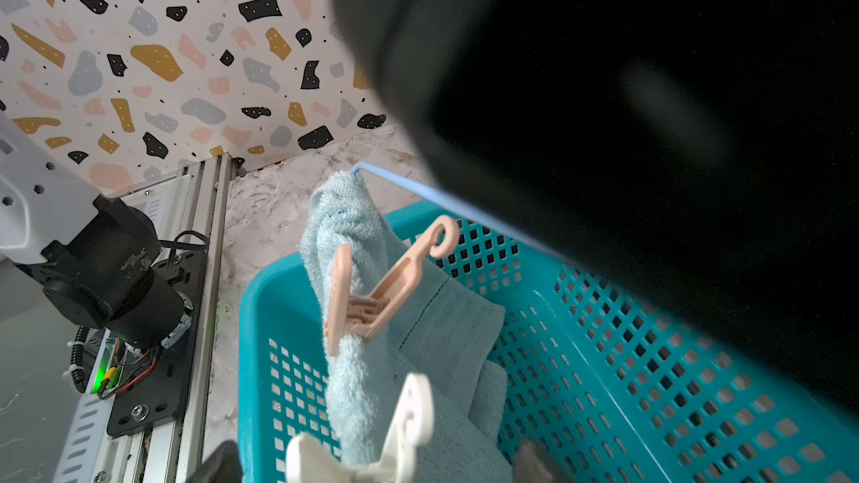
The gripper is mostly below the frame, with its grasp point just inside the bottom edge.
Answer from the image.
Q: To grab the pale blue towel located at (x=459, y=331), do I steer left or right?
A: right
Q: How far is the pale blue towel located at (x=459, y=331) beyond where the jaws currently end, along the gripper axis? Roughly is fine. Don't use digits.
A: seven inches
